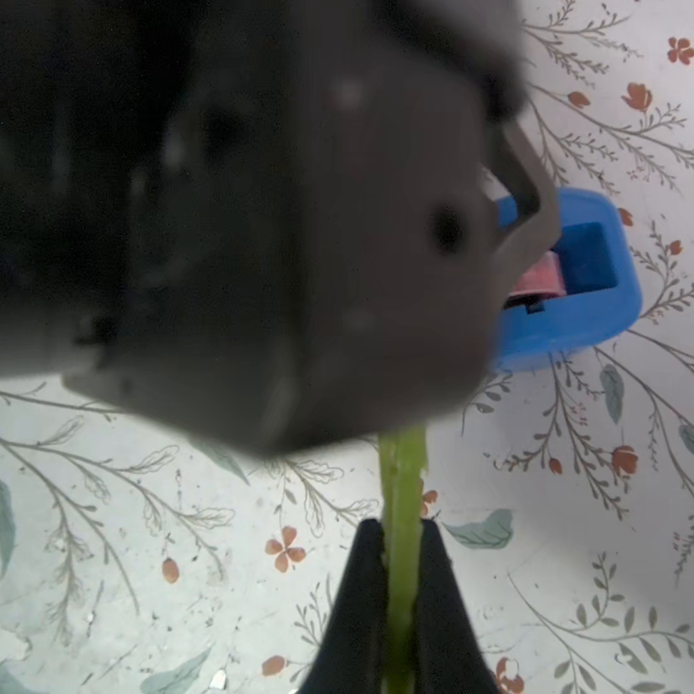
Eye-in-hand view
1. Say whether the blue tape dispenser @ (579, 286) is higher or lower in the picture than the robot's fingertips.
higher
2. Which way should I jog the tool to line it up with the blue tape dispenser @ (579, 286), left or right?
right
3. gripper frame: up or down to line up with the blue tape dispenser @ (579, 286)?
up
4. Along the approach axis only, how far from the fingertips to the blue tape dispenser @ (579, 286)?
about 3 inches
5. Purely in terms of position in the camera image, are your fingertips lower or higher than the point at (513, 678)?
higher
